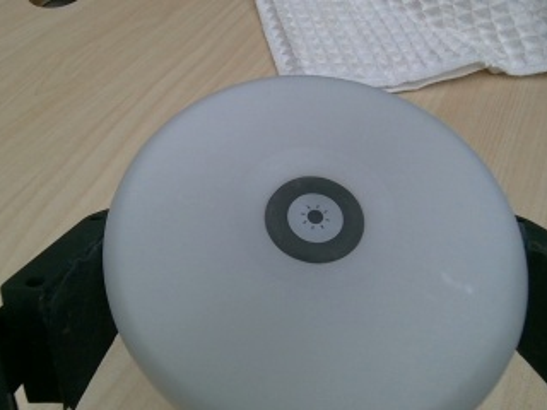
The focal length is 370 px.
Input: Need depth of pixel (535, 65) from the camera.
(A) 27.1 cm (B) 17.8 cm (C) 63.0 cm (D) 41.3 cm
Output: (A)
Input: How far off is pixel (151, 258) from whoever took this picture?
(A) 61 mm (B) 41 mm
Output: (A)
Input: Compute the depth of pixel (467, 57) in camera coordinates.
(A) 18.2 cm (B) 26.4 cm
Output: (B)
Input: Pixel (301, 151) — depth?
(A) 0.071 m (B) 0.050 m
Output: (A)
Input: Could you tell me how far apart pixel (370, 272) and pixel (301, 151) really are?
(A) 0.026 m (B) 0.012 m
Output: (A)
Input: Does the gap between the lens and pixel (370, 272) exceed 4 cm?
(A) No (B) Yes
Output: (B)
